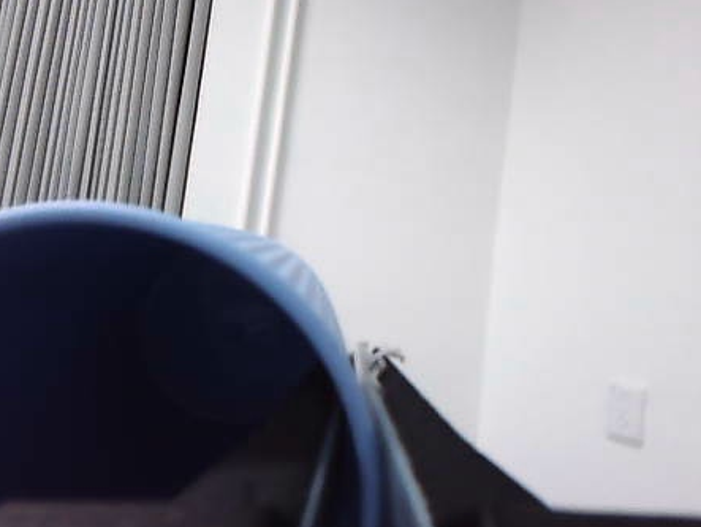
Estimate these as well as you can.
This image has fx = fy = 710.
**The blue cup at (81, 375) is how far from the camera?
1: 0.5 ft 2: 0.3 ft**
1

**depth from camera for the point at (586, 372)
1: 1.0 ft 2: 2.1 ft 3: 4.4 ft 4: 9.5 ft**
3

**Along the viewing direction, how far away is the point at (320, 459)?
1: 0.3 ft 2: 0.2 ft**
1

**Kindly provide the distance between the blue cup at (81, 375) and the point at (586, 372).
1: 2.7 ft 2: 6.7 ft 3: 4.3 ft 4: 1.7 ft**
3

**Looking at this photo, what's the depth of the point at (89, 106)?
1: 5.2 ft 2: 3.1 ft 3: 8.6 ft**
1

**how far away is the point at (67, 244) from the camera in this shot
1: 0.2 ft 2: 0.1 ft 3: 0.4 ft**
3

